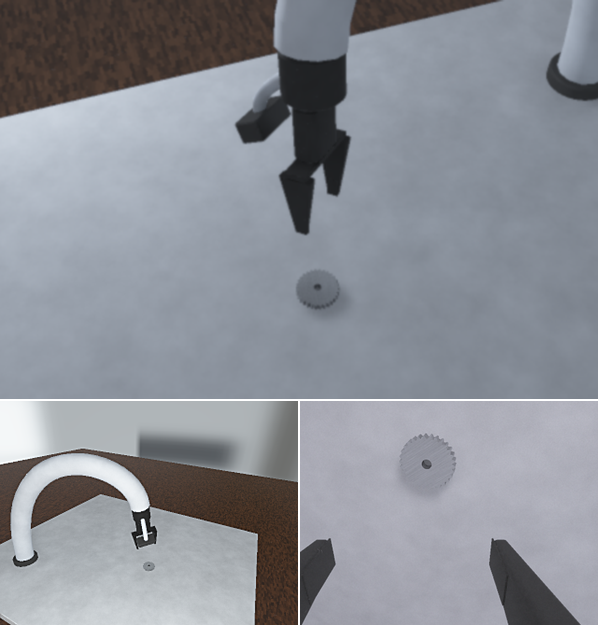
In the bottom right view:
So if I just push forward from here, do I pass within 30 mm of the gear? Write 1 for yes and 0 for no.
1

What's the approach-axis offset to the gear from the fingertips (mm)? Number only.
111

